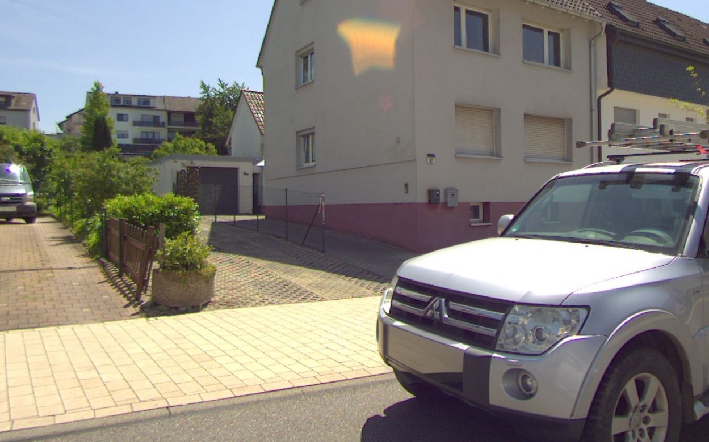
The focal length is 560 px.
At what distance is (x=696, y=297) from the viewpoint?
10.4 ft

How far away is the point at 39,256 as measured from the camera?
33.5 feet

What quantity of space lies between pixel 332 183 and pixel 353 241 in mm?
3560

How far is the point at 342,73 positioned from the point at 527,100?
17.9ft

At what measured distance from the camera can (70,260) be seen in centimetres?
987

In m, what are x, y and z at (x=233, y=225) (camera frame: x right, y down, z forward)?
(-3.57, 0.12, 16.60)

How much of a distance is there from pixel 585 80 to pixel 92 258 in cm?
1490

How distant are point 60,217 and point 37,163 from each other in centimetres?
1075

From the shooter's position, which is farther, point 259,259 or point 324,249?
point 324,249

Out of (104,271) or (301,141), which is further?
(301,141)

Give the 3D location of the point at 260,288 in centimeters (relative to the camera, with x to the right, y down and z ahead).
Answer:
(-146, 101, 878)

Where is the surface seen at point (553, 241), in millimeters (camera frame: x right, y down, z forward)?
(1515, 151, 4228)

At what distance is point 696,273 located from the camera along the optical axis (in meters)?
3.22

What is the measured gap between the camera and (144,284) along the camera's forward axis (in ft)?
27.4

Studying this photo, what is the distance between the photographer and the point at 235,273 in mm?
9626

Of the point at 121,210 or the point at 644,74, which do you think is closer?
the point at 121,210

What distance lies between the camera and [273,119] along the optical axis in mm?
20910

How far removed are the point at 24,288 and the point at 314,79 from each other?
11891 mm

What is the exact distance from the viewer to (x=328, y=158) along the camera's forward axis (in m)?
17.3

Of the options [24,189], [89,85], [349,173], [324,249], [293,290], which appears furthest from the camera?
[89,85]

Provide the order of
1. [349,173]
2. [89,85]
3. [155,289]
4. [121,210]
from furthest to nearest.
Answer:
[89,85], [349,173], [121,210], [155,289]

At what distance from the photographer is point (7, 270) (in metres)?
8.82

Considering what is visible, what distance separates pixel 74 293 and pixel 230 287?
6.96 feet
